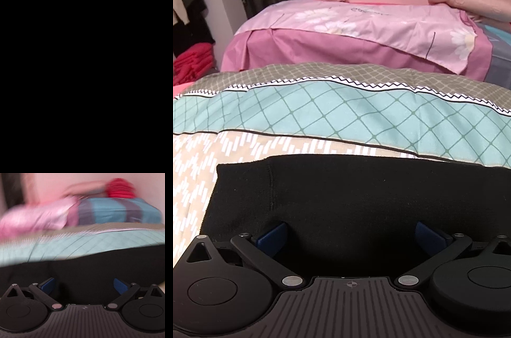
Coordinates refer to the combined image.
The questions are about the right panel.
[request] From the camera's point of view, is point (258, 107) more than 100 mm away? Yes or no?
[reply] yes
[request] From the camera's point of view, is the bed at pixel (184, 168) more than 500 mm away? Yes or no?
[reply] no
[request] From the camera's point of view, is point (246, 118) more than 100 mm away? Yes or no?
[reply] yes
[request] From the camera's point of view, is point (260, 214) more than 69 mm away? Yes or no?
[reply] yes
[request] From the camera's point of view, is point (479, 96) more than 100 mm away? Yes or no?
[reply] yes
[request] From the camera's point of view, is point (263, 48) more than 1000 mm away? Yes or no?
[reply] no
